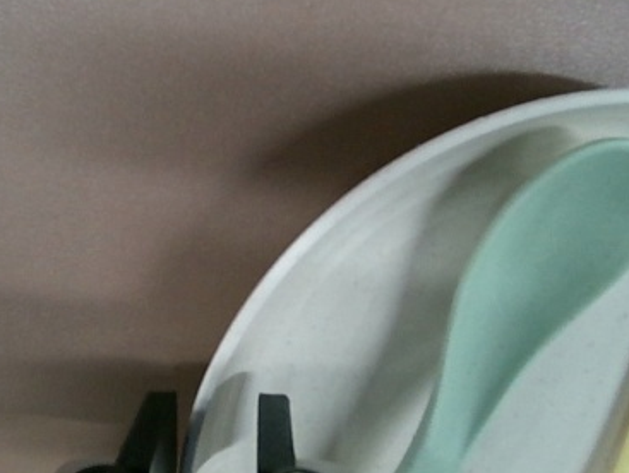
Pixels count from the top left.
farther from camera (the spot at (302, 467) vs the spoon located at (544, 269)): spoon located at (544, 269)
the spot at (287, 400) distance from lens (centimeters): 16
camera range to the plate located at (355, 304) (centimeters): 17
camera range gap the spot at (410, 376) over the spot at (549, 197) (centimeters): 3
closer one (the spot at (580, 417), the spot at (389, 5)): spot at (389, 5)
